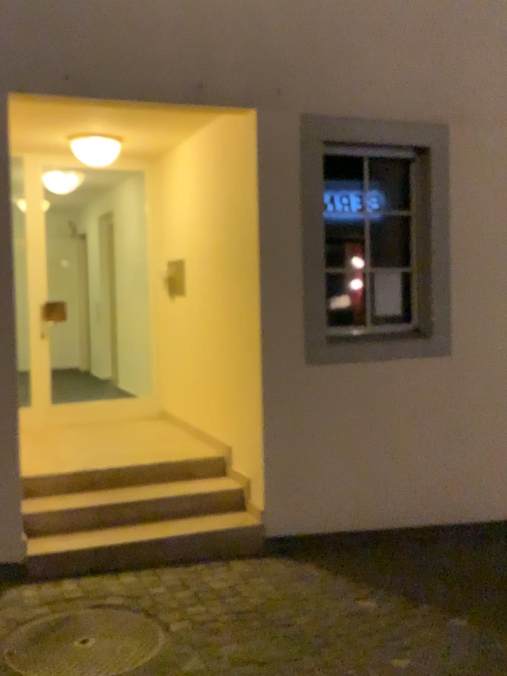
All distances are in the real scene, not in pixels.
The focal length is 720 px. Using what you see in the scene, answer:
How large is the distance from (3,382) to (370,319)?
93.3 inches

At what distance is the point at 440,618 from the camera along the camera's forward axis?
3.48 meters

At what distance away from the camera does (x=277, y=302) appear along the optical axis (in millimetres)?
4394

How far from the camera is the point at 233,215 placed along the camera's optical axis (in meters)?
4.44

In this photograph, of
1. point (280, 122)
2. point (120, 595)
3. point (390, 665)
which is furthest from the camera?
point (280, 122)

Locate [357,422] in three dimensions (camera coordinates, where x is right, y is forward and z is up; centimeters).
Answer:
(66, 463, -54)

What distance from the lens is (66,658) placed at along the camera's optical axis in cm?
299

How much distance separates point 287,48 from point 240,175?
2.69 feet

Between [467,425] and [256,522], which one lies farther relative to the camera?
[467,425]

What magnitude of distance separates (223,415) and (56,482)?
1127 mm

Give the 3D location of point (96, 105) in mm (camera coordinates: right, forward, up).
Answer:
(-881, 3991, 1309)

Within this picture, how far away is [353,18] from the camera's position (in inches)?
176

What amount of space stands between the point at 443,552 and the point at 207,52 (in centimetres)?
332

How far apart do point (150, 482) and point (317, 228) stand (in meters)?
1.90

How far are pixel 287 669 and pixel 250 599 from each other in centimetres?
69

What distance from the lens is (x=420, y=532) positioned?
4824 mm

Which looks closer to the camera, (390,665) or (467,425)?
(390,665)

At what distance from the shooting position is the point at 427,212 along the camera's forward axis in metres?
4.87

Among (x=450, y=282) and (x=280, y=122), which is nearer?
(x=280, y=122)

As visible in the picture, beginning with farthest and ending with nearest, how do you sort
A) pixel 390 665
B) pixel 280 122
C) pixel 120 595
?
pixel 280 122 > pixel 120 595 > pixel 390 665

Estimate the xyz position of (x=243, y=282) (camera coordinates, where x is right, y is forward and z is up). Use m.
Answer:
(-0.06, 4.38, 0.34)

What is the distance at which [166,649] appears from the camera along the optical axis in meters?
3.09

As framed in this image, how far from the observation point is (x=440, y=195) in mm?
4812
